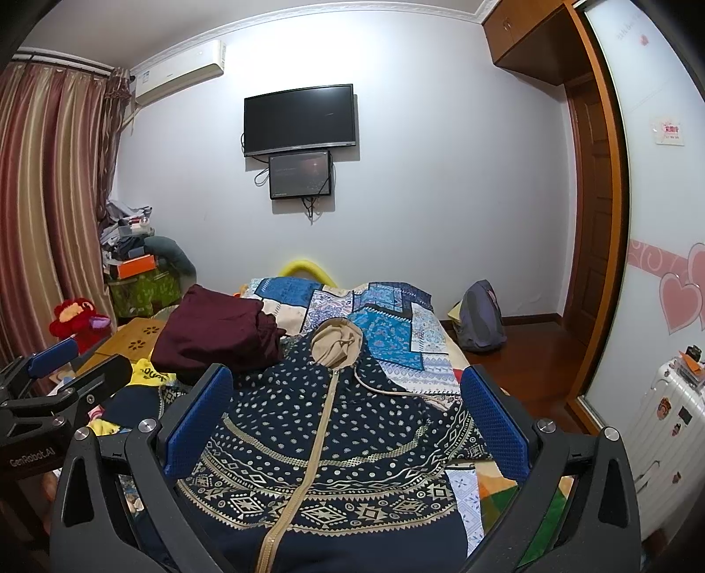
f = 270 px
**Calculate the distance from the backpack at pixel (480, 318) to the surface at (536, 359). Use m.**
Approx. 0.5 m

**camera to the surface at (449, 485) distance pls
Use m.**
Approx. 0.3 m

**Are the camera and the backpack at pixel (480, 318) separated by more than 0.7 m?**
Yes

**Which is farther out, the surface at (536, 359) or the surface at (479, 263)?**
The surface at (479, 263)

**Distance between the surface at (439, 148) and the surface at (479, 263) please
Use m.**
Approx. 0.8 m

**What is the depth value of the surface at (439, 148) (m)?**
Approx. 1.5 m

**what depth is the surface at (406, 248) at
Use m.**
Approx. 1.7 m

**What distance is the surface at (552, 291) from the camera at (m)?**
Approx. 1.8 m

